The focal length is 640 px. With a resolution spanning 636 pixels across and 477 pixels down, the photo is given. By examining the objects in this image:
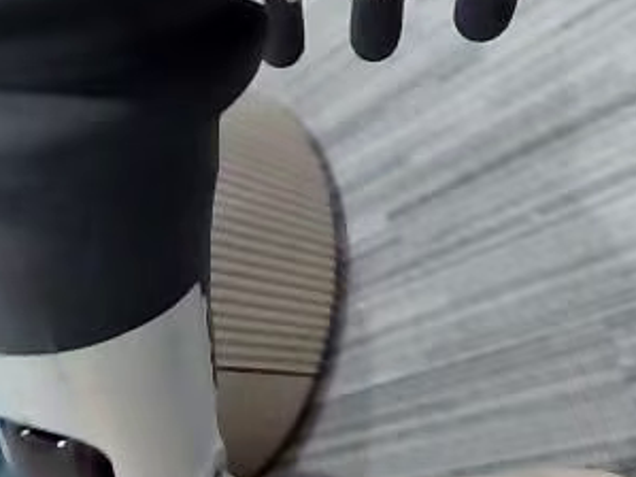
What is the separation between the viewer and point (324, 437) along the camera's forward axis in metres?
0.753

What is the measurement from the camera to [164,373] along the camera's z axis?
0.073 metres

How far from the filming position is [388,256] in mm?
755

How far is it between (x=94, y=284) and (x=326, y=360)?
728mm

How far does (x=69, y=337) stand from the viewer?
2.54 inches

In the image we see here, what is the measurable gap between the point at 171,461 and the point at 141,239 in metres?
0.032

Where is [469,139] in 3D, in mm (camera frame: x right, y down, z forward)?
(168, -112, 720)

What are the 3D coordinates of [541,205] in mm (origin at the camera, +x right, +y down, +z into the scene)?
(222, -34, 656)

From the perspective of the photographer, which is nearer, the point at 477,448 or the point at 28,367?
the point at 28,367

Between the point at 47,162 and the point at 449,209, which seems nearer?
the point at 47,162

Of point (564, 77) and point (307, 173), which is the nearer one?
point (564, 77)

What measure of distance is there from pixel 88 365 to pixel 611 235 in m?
0.620

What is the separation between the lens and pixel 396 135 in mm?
780

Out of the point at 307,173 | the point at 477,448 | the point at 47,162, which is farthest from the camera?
the point at 307,173

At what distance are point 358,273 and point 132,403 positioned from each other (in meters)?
0.706

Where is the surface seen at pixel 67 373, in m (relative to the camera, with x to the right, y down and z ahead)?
(-0.026, 0.014, 0.067)

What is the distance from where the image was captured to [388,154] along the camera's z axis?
2.572ft

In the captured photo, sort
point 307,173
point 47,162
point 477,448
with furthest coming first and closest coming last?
point 307,173, point 477,448, point 47,162

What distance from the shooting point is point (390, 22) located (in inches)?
7.08

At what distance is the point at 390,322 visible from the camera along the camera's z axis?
73.5 cm

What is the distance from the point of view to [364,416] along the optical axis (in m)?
0.728

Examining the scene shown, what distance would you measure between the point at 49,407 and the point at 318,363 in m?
0.721

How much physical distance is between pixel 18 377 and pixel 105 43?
0.038 metres
